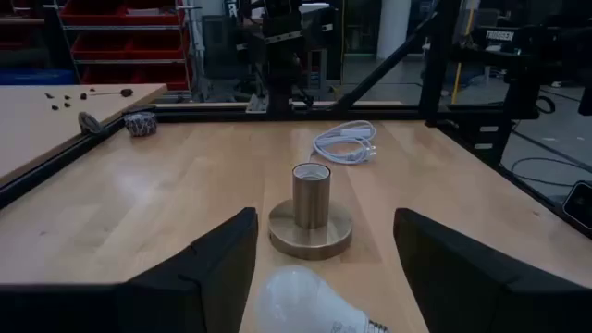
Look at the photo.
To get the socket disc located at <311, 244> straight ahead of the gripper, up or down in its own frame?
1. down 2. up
1. down
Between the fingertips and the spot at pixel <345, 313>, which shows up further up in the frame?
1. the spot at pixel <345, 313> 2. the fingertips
2. the fingertips
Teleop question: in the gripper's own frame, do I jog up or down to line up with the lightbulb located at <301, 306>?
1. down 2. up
1. down
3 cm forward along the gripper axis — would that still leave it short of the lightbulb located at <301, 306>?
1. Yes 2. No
1. Yes
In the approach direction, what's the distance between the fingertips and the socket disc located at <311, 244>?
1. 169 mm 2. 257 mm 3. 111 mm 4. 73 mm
1. 169 mm
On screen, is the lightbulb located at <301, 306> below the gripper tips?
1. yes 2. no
1. yes
